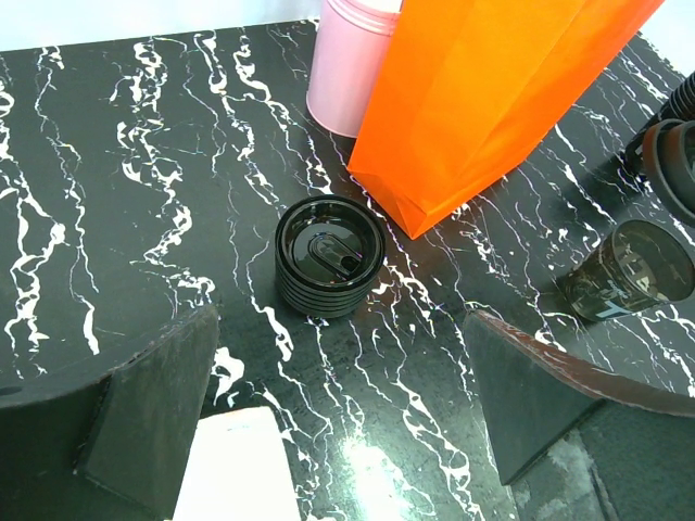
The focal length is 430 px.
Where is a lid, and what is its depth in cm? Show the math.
Location: (329, 239)
Opposite edges: (276, 243), (383, 243)
Apparent span = 383 − 276 = 107 px
Physical span ≈ 8.7 cm
Depth = focal length × physical span / apparent span = 430 × 8.7 / 107 = 35.0 cm
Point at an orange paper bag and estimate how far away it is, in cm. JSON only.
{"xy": [481, 75], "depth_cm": 28.6}
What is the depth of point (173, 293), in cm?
37.2
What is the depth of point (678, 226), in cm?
54.9
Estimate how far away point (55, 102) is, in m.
0.435
